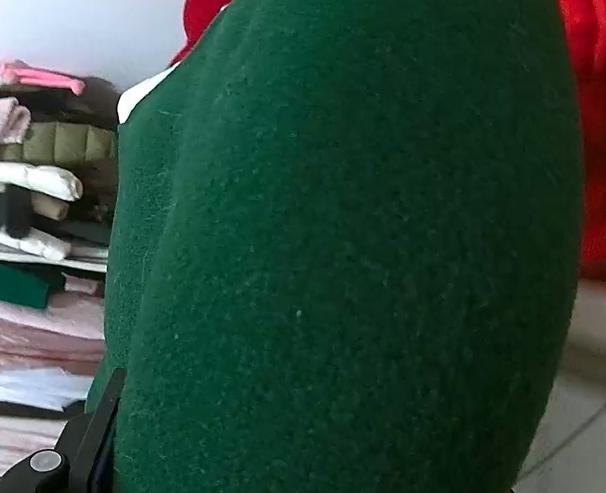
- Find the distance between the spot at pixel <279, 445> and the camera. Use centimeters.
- 6.0cm
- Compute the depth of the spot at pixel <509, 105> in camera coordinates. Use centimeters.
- 6.3cm
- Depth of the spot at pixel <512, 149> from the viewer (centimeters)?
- 6.3cm
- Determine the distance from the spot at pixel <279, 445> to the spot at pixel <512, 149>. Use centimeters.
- 6.1cm
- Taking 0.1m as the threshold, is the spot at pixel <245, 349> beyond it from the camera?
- No
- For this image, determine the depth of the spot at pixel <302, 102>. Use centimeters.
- 6.6cm
